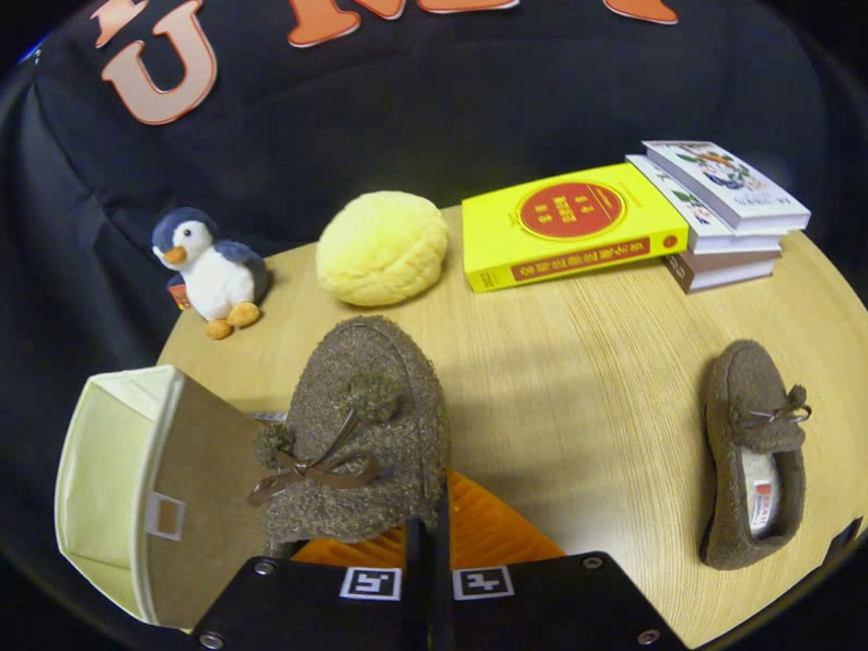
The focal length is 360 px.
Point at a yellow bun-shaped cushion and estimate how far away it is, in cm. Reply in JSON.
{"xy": [381, 247], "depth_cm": 38.3}
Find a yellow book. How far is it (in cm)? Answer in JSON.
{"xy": [573, 225], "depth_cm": 38.5}
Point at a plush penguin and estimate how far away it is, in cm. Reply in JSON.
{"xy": [211, 269], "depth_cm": 46.1}
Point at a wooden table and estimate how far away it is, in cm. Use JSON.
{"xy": [594, 379], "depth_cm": 31.0}
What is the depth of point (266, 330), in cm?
49.7
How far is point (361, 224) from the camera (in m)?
0.39
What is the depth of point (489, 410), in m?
0.33
